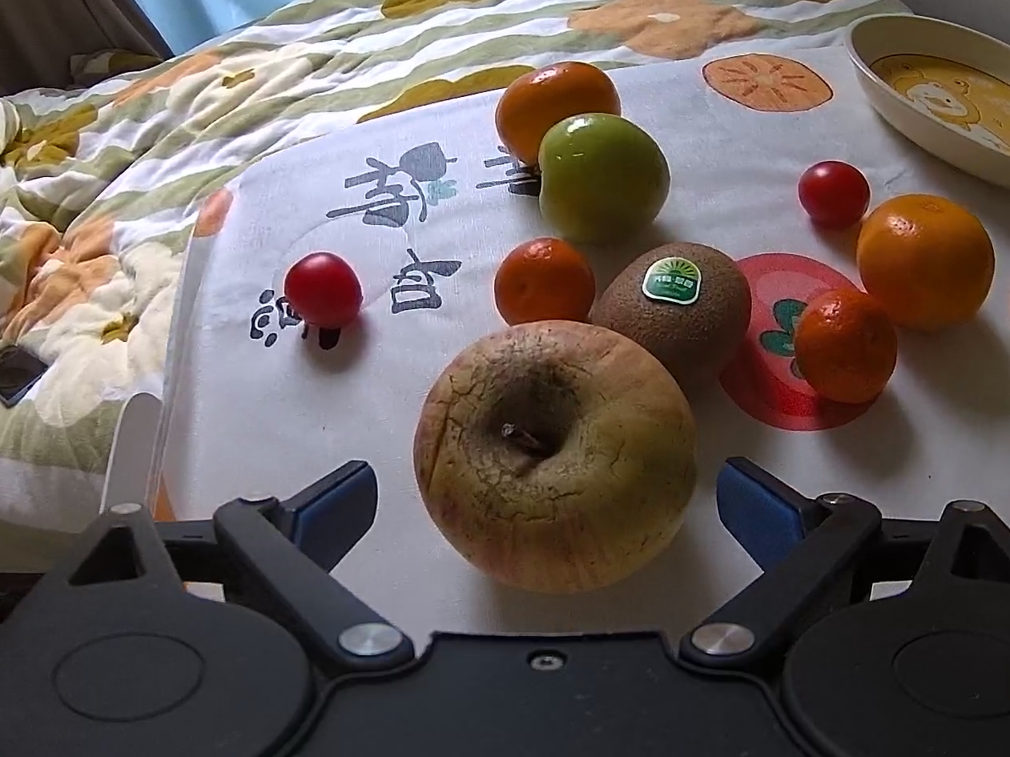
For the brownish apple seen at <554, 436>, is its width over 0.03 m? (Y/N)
Y
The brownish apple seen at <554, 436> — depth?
About 14 cm from the camera.
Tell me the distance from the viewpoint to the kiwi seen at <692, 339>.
It's about 18 cm away.
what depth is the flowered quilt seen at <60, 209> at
I'd say 72 cm.
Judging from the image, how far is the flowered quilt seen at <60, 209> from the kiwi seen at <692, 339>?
~101 cm
